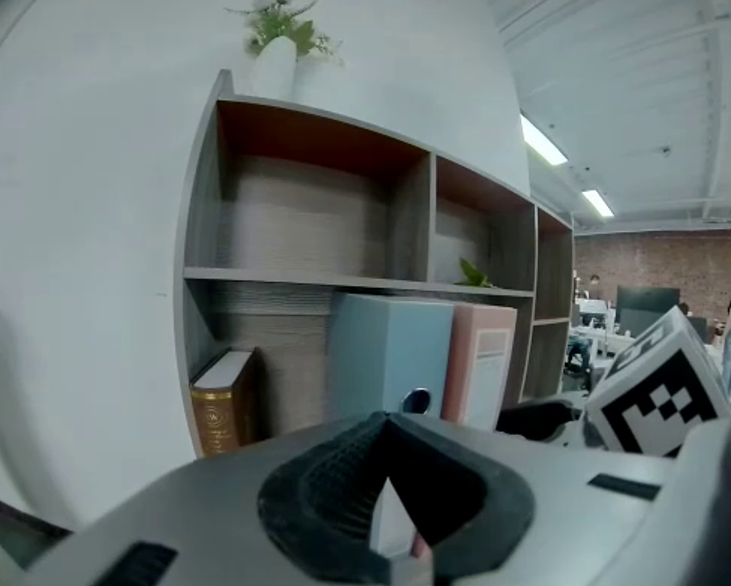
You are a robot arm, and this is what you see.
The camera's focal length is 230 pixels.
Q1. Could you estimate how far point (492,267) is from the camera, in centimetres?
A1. 53.7 cm

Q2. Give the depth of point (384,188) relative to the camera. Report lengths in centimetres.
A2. 43.0 cm

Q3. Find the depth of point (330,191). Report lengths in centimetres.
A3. 39.1 cm

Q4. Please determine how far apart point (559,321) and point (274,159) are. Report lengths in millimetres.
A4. 768 mm

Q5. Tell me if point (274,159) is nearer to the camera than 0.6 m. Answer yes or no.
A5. yes

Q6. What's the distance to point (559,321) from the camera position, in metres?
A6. 0.493 m

